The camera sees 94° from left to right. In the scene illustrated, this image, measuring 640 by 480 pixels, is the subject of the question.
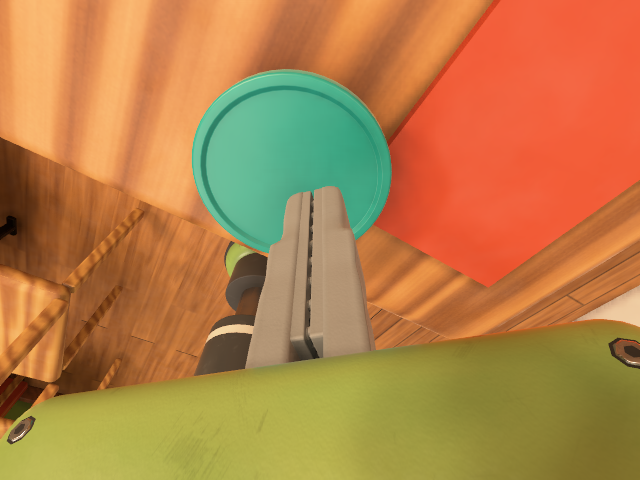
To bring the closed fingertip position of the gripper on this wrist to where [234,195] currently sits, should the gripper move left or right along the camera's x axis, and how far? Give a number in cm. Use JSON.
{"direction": "left", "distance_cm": 4.7}

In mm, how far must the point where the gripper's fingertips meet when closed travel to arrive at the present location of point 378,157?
34

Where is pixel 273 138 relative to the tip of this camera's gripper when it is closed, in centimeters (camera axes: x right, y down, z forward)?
(-2.2, -2.6, 0.1)

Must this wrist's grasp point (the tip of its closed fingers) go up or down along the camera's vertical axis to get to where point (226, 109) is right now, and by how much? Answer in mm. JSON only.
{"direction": "up", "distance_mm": 36}

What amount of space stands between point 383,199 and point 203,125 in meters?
0.10

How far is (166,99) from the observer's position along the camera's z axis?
0.598 feet

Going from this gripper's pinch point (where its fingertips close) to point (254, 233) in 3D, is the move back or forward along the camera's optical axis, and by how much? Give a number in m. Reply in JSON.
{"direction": "forward", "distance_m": 0.037}

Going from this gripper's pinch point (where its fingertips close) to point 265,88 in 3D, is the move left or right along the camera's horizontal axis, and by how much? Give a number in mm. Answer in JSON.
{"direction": "left", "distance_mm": 23}

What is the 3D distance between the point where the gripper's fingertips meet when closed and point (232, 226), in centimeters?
6.3

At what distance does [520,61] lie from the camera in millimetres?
156

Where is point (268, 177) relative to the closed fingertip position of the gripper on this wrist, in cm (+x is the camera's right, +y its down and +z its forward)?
(-2.7, -0.9, 1.4)

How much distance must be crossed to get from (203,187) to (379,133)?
95 millimetres

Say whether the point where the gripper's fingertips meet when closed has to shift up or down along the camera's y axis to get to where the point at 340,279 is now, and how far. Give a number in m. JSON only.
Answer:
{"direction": "down", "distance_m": 0.034}

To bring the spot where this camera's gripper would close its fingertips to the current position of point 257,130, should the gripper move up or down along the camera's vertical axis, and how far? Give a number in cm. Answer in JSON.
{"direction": "up", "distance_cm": 2.9}

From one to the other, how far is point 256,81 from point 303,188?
0.181ft

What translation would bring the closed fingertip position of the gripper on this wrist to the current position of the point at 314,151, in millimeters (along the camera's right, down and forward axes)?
(-2, -20, 5)

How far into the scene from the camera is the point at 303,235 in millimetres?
99

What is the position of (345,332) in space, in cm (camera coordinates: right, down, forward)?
(0.6, 2.0, 6.5)

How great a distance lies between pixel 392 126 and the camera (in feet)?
0.62

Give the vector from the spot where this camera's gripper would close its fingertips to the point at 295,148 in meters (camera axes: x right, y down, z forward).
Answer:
(-0.012, -0.022, 0.004)
